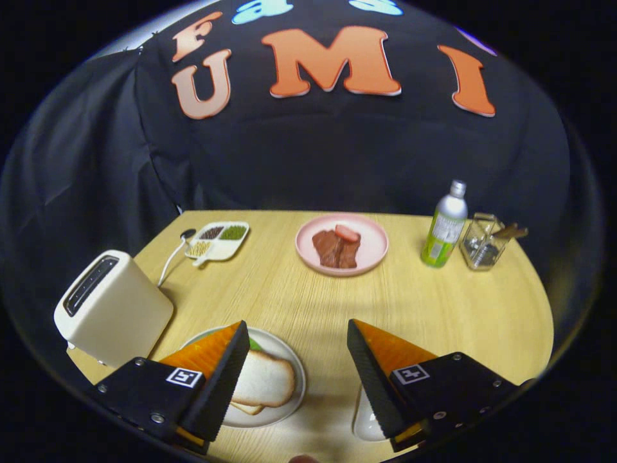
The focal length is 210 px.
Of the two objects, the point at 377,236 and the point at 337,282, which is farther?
the point at 377,236

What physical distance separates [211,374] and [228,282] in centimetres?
35.7

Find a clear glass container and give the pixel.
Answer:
[482, 243]

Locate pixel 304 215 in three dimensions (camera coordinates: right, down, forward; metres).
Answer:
(-0.012, -0.054, 0.622)

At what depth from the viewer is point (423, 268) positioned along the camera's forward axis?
1.247ft

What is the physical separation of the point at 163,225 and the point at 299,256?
0.824 m

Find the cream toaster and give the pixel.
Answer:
(112, 309)

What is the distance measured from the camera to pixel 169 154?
2.478 feet

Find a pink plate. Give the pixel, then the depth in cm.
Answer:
[372, 248], 44.9 cm

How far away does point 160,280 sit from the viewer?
0.396m

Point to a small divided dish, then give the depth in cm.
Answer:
(218,240), 51.4 cm

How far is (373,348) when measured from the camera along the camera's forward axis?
9.5 cm

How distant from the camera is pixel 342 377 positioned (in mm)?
215

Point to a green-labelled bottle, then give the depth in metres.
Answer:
(445, 225), 0.315 metres

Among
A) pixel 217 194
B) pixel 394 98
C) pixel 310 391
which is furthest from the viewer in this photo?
pixel 217 194

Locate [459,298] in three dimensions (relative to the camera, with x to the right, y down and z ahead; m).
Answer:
(0.281, 0.137, 0.296)

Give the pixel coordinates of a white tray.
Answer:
[364,418]

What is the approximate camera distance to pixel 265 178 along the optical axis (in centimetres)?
69.7

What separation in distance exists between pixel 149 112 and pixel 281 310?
42.07 inches

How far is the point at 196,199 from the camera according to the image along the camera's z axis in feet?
3.025

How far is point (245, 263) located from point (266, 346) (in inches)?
9.17

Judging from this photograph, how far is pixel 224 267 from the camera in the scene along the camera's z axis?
0.440 metres

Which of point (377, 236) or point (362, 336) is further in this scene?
point (377, 236)
